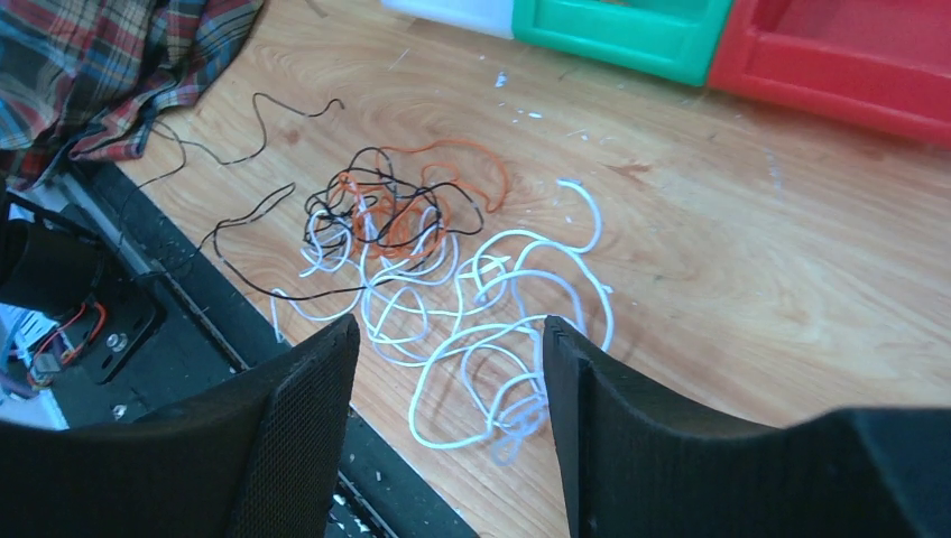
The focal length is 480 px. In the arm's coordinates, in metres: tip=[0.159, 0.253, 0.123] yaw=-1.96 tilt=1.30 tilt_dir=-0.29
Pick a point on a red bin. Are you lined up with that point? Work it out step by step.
Red bin: at (840, 58)
Where the gripper would land if it went straight down: (535, 388)
Gap right in the picture ≈ 0.153 m
Gap up in the picture ≈ 0.124 m
Picture right, in the arm's axes = (cos(yaw), sin(yaw)) = (cos(-1.96), sin(-1.96)) = (-0.379, -0.925)
Picture up, in the arm's axes = (-sin(yaw), cos(yaw)) = (0.925, -0.379)
Move = gap right * picture right + gap up * picture up = 0.153 * (-0.379, -0.925) + 0.124 * (0.925, -0.379) = (0.057, -0.189) m
Goal = tip + move = (0.159, 0.253) + (0.057, -0.189) = (0.216, 0.064) m
Distance to move = sqrt(0.057^2 + (-0.189)^2) = 0.197 m
Lined up (within 0.02 m)? 0.197 >= 0.02, so no
